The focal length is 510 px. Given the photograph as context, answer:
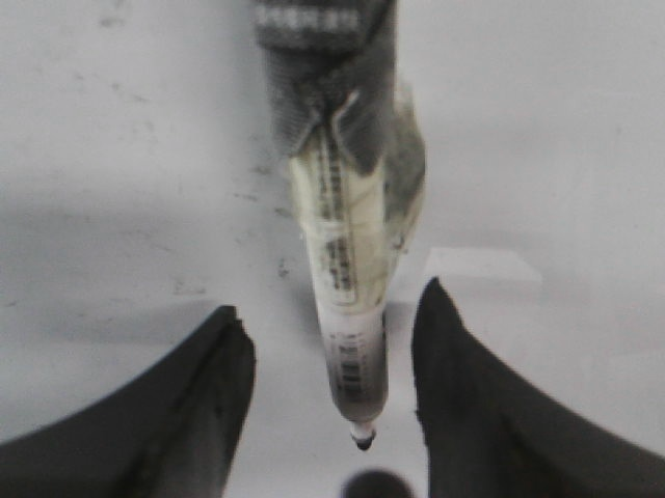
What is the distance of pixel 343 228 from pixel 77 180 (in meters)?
0.065

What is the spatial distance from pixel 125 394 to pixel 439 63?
81 mm

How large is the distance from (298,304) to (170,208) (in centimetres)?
4.2

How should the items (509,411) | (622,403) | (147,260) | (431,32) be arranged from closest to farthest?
(509,411), (431,32), (147,260), (622,403)

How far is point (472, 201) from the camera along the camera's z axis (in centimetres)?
11.7

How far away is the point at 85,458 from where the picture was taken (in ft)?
0.207

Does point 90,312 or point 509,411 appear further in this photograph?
point 90,312

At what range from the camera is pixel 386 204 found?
0.094m

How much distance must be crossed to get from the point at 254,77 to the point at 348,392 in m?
0.072

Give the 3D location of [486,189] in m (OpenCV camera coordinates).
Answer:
(0.035, -0.008, 0.115)

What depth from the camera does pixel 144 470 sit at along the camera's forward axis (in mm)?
65

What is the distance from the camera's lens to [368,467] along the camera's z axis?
0.177 m

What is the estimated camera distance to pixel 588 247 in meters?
0.125

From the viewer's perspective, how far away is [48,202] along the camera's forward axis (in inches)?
4.63

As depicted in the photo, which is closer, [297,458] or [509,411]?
[509,411]

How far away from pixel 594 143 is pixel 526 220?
0.073ft

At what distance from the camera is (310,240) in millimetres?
92

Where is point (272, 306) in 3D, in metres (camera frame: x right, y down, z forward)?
(-0.016, 0.022, 0.136)

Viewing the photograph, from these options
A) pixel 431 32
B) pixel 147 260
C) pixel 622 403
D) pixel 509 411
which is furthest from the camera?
pixel 622 403

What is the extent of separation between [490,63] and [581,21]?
0.017m

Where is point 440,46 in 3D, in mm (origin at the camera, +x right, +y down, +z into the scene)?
(20, -34, 97)

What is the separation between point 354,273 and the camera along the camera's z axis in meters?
0.094

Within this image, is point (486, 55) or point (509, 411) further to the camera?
point (486, 55)
